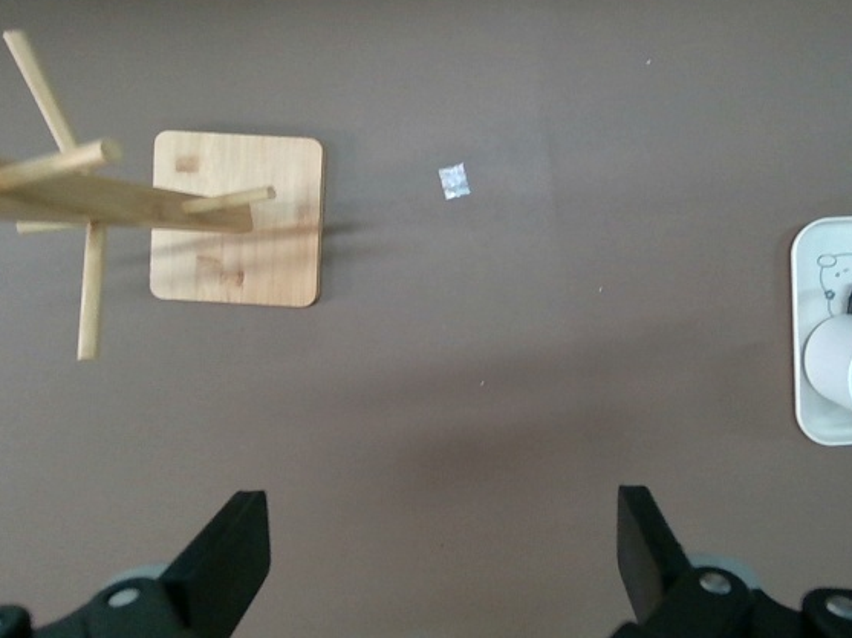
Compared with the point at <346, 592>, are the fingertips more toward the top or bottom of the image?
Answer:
Top.
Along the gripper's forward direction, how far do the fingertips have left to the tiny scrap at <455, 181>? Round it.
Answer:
42 cm.
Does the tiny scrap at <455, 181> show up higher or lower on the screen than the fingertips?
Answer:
Higher.
